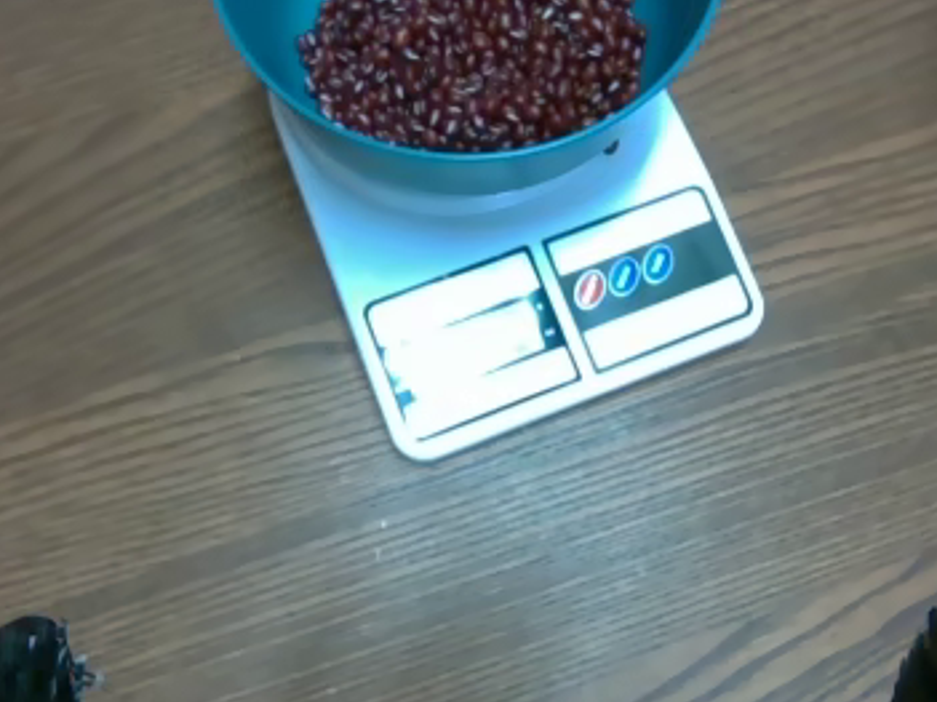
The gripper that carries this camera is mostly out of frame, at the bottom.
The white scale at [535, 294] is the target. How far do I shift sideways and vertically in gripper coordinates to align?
1.3cm right / 5.0cm down
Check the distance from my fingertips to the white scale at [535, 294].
around 24.3cm
